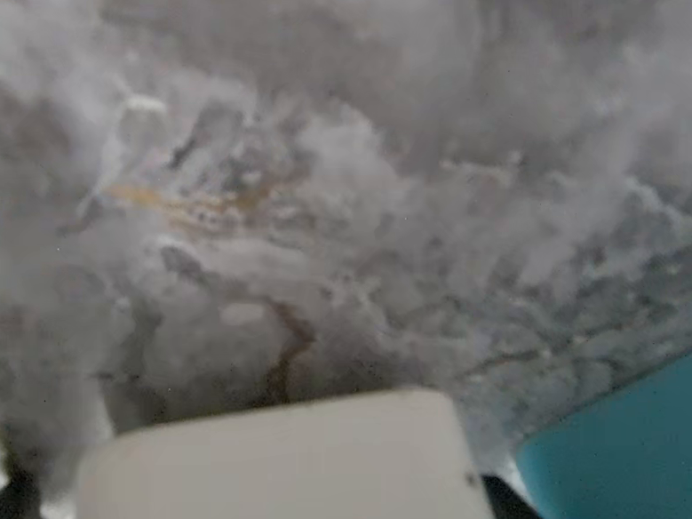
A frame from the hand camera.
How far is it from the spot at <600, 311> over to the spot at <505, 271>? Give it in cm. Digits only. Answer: 2.1
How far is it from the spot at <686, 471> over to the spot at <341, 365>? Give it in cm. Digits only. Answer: 5.4
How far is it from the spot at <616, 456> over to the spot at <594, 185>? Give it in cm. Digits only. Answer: 5.5
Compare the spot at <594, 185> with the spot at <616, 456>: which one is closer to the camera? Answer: spot at <594, 185>
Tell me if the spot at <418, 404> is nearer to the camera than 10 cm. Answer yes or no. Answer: Yes
